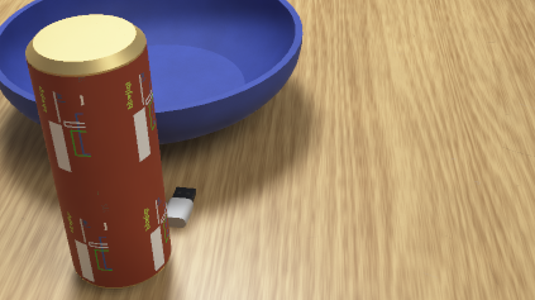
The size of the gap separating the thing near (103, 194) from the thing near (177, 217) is 0.6 centimetres.
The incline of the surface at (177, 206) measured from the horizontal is 1°.
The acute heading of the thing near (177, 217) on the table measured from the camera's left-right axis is 81°.
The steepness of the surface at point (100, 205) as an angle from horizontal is 90°.
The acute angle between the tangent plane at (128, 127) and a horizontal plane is 90°.
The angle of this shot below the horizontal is 35°.
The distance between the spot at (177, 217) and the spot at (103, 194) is 8.2 centimetres.
